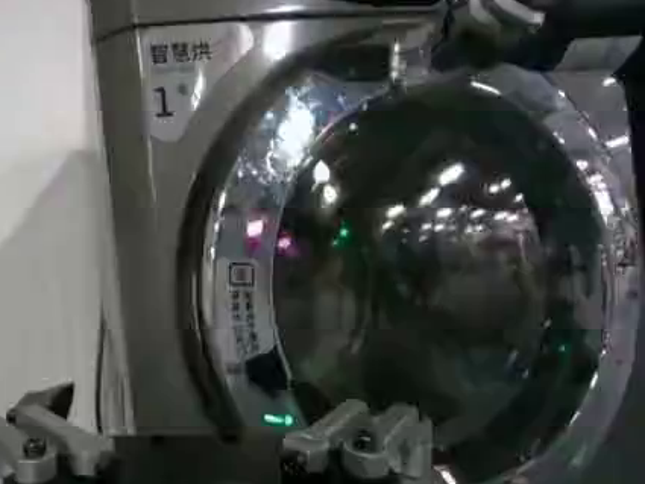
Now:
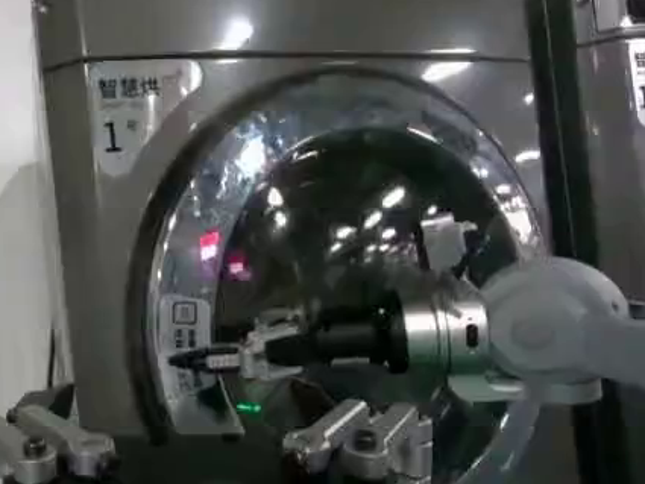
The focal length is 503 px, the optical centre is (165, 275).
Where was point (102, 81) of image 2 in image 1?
[153, 46]
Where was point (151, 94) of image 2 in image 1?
[202, 59]
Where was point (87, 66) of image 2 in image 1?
[137, 32]
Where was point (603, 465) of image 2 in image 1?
out of view
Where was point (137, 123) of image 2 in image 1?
[188, 88]
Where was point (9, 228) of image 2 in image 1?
[59, 214]
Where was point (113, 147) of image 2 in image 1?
[163, 112]
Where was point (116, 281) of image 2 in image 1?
[166, 247]
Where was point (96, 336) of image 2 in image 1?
[147, 302]
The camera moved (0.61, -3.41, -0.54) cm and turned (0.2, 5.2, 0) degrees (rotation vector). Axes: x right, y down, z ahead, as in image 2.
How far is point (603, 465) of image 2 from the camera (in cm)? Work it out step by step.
Same point in image 1: out of view, so can't triangulate
Depth: about 68.6 cm
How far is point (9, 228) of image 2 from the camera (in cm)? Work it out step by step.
Same point in image 1: (59, 214)
Lens distortion: small
Corrected for the turn = (59, 214) rotated by (-0.2, -5.2, 0) degrees = (10, 214)
Shift in y = 214 - 228 = -14 px
Pixels from centre = 214 - 275 = -61 px
Depth = (focal length * move down - pixels from centre * move ahead) / shift = (503 * (-3.41) - (-61) * (-0.54)) / (-14) = (-1715.23 - 32.94) / (-14) = -1748.17 / (-14) = 124.9 cm
